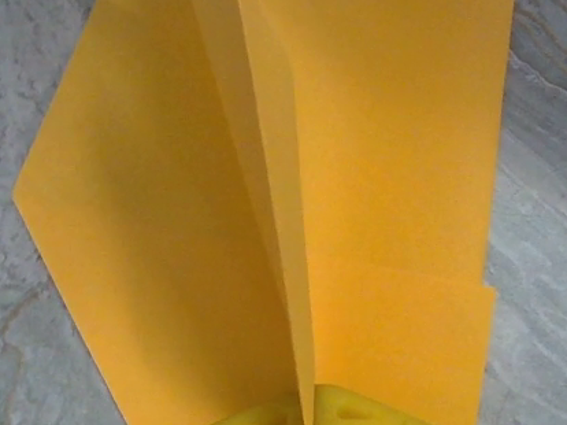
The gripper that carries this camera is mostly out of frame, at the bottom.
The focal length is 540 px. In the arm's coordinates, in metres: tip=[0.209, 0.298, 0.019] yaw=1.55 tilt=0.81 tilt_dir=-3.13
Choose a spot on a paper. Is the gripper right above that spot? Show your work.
Paper: at (373, 91)
Where the gripper would land: (312, 417)
Offset right in the image ≈ 0.015 m
Offset up in the image ≈ 0.066 m
Image right, in the arm's axes = (cos(yaw), sin(yaw)) = (cos(1.55), sin(1.55)) = (0.021, 1.000)
Image up, in the arm's axes = (-sin(yaw), cos(yaw)) = (-1.000, 0.021)
Move = offset right * image right + offset up * image up = 0.015 * (0.021, 1.000) + 0.066 * (-1.000, 0.021) = (-0.066, 0.016) m
Goal = tip + move = (0.209, 0.298) + (-0.066, 0.016) = (0.143, 0.314) m
Length of the move = sqrt((-0.066)^2 + 0.016^2) = 0.068 m
Lined up (within 0.02 m)? 0.068 >= 0.02, so no
